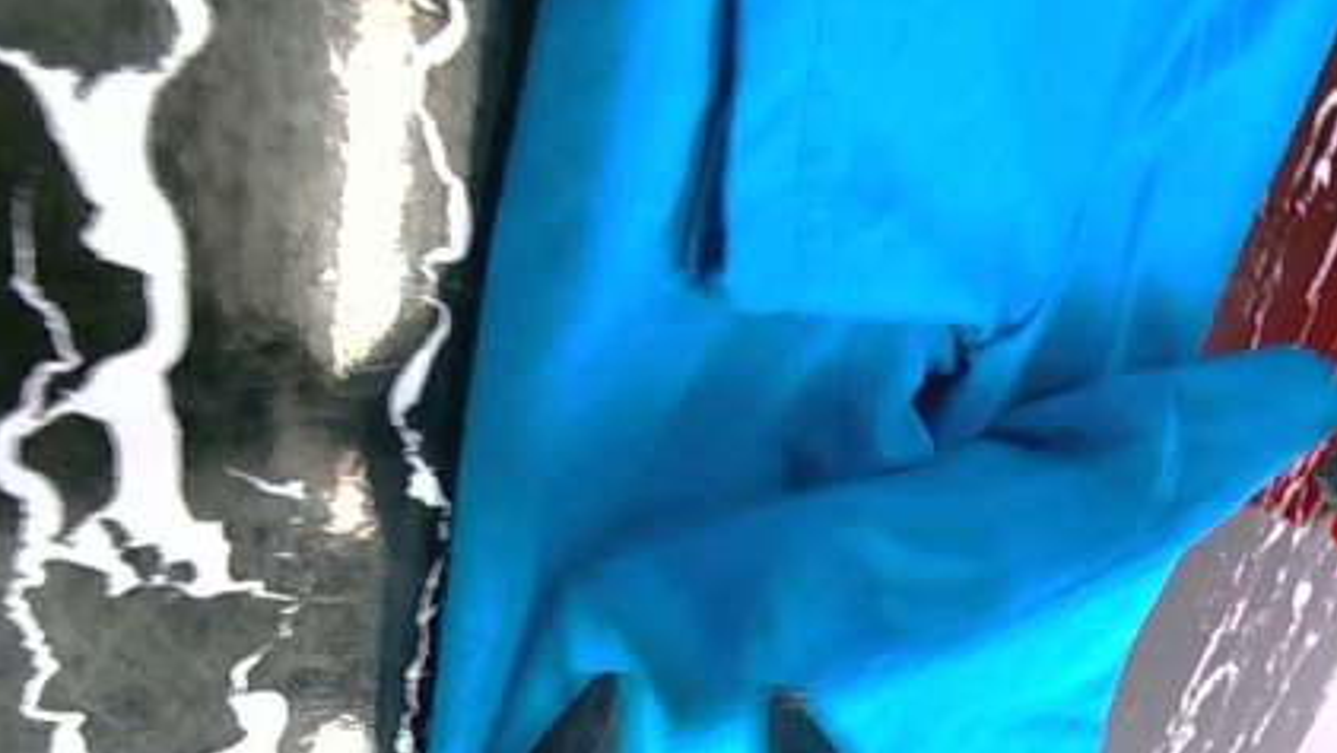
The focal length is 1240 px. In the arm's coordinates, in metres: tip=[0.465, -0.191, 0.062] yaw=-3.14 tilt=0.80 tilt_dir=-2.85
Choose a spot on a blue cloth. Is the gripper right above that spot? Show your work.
Blue cloth: at (928, 65)
Where the gripper would land: (502, 555)
Error right in the picture ≈ 0.075 m
Error up in the picture ≈ 0.053 m
Picture right, in the arm's axes = (cos(yaw), sin(yaw)) = (cos(-3.14), sin(-3.14)) = (-1.000, -0.002)
Picture up, in the arm's axes = (-sin(yaw), cos(yaw)) = (0.002, -1.000)
Move = error right × picture right + error up × picture up = 0.075 × (-1.000, -0.002) + 0.053 × (0.002, -1.000) = (-0.075, -0.053) m
New position = tip + move = (0.465, -0.191) + (-0.075, -0.053) = (0.390, -0.244) m
Length of the move = √((-0.075)² + (-0.053)²) = 0.092 m
Lined up (within 0.02 m)? 0.092 ≥ 0.02, so no
